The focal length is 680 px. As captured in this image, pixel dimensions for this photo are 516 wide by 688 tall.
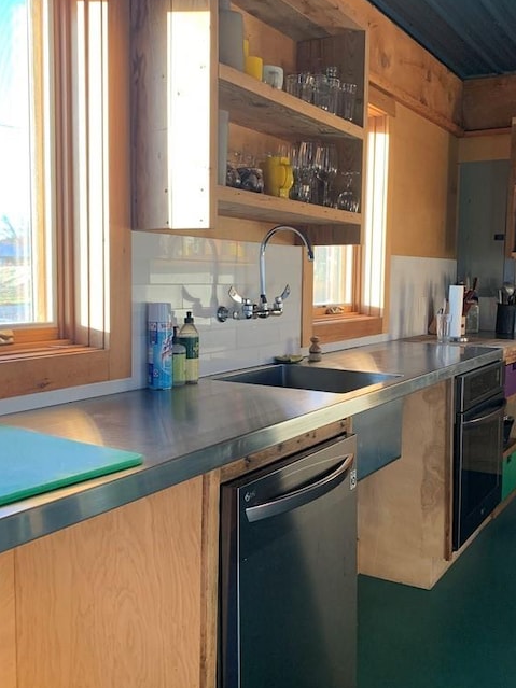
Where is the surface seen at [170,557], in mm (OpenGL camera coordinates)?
(-178, -438, -1412)

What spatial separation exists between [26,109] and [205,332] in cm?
88

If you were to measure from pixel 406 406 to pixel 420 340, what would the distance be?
0.94m

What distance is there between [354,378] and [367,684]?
1.01 meters

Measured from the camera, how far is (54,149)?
1887mm

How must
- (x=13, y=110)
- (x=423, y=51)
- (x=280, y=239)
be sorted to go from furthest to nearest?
1. (x=423, y=51)
2. (x=280, y=239)
3. (x=13, y=110)

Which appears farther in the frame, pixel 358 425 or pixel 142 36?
pixel 358 425

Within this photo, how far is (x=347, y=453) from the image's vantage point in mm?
1883

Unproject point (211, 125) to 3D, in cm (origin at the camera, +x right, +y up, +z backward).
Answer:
(-12, 58, -178)

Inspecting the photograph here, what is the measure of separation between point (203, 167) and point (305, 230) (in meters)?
0.97

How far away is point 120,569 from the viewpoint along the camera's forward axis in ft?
4.79

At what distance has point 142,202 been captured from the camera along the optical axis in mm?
1924

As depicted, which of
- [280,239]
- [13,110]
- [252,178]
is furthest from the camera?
[280,239]

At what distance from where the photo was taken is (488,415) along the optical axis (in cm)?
309

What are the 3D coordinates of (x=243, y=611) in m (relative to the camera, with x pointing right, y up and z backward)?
(-0.03, -0.58, -1.49)

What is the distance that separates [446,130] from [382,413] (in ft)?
8.20

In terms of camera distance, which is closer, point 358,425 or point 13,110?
point 13,110

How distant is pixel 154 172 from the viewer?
1.90 meters

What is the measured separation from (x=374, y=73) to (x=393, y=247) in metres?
0.92

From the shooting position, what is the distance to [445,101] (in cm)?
405

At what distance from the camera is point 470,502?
9.79 feet

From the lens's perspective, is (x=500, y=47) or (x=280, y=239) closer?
(x=280, y=239)

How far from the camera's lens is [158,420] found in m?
1.61
